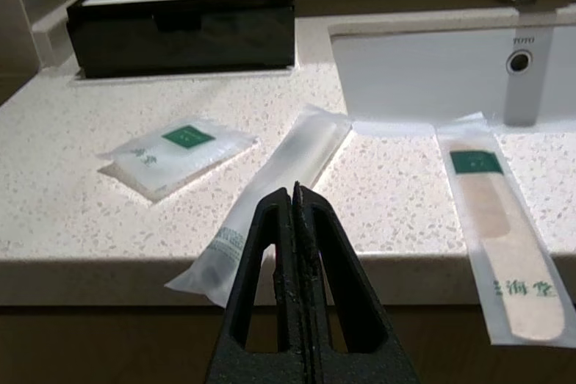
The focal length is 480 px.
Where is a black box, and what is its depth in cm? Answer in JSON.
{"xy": [214, 34], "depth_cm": 45.0}
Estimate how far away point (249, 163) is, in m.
0.330
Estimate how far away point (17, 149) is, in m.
0.370
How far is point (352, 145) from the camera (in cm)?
34.2
